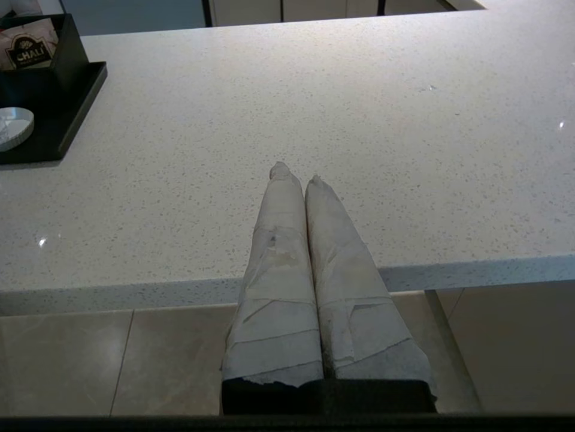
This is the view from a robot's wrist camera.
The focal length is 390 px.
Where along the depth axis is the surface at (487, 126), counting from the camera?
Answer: The camera is 0.489 m from the surface at (487, 126).
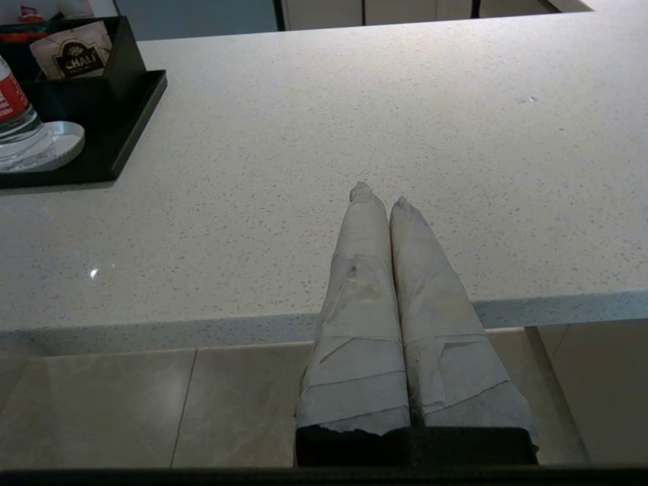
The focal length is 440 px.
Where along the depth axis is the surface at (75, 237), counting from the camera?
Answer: The camera is 0.429 m from the surface at (75, 237).
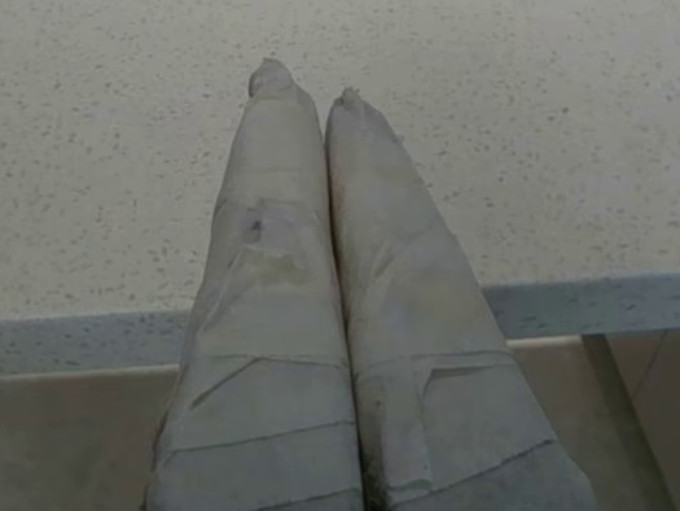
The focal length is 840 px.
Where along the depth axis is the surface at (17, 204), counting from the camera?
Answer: The camera is 0.372 m from the surface at (17, 204).
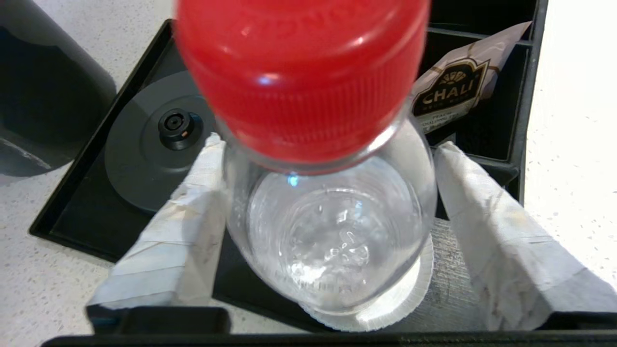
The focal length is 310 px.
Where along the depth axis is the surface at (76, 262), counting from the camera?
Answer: The camera is 0.221 m from the surface at (76, 262).
